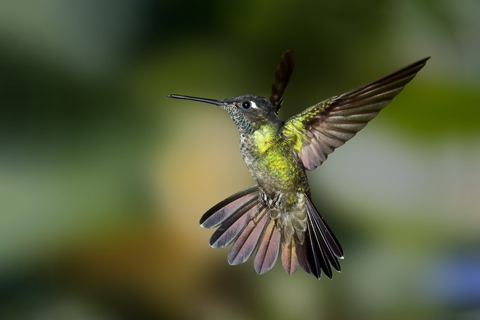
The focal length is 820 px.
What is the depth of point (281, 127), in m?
0.39
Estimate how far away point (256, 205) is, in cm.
40.9
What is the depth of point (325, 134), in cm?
37.5
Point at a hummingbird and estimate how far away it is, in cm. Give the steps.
Pixel: (286, 168)
Opposite edges: (242, 263), (422, 59)
Size in the image = sqrt((422 - 242)^2 + (263 - 59)^2) = 272 px
Actual size ≈ 12.8 cm
Distance = focal length * actual size / size in the image = 820 * 12.8 / 272 = 38.6 cm
